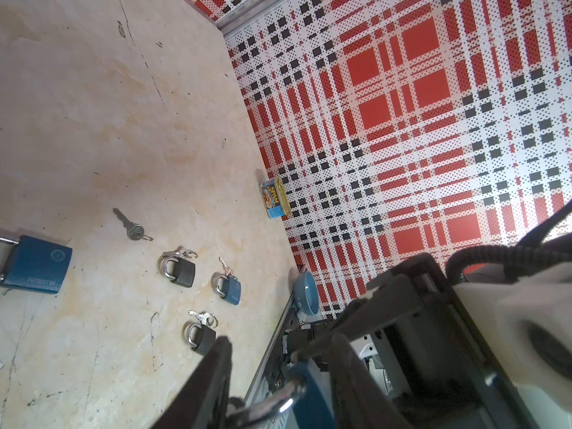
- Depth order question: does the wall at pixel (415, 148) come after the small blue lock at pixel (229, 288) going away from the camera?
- yes
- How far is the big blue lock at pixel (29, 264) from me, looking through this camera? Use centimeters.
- around 18.3 centimetres
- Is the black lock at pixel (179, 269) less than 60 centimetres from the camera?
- yes
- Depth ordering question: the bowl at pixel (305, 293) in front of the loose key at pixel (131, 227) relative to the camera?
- no
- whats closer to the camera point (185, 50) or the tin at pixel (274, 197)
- point (185, 50)
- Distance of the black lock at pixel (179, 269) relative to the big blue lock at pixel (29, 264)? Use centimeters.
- around 15.2 centimetres
